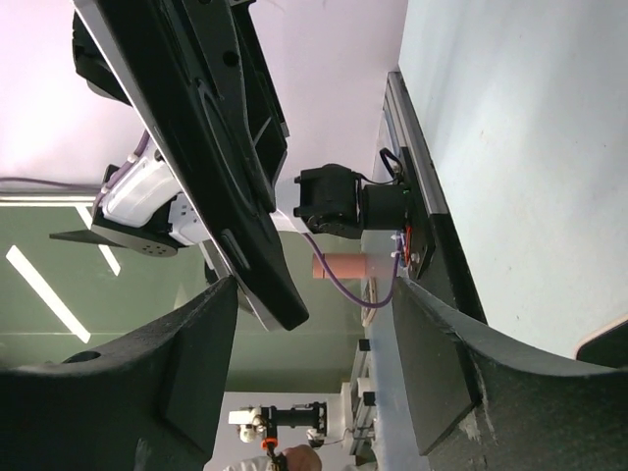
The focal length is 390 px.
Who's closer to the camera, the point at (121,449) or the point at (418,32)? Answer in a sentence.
The point at (121,449) is closer to the camera.
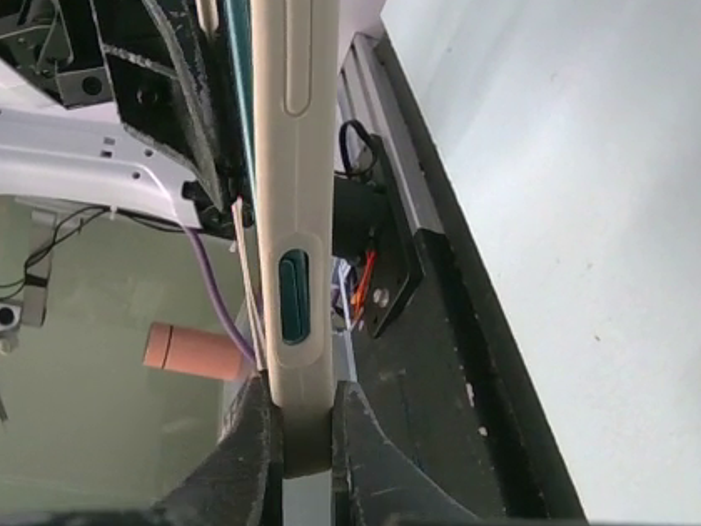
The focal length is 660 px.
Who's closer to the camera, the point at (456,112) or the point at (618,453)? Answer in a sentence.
The point at (618,453) is closer to the camera.
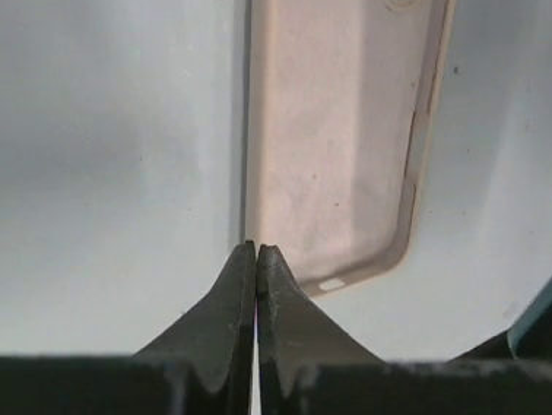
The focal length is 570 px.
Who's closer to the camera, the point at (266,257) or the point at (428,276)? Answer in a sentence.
The point at (266,257) is closer to the camera.
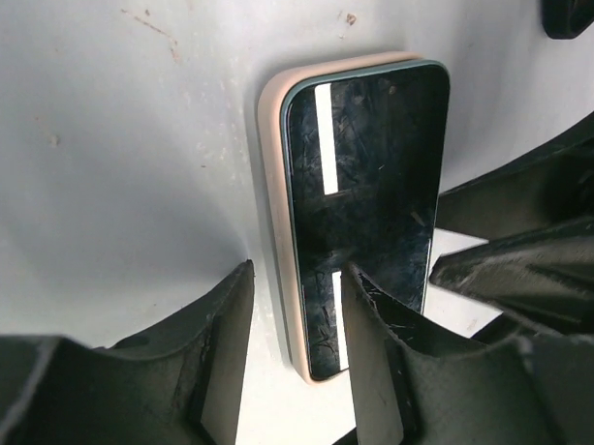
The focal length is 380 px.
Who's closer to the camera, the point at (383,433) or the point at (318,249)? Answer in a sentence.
The point at (383,433) is closer to the camera.
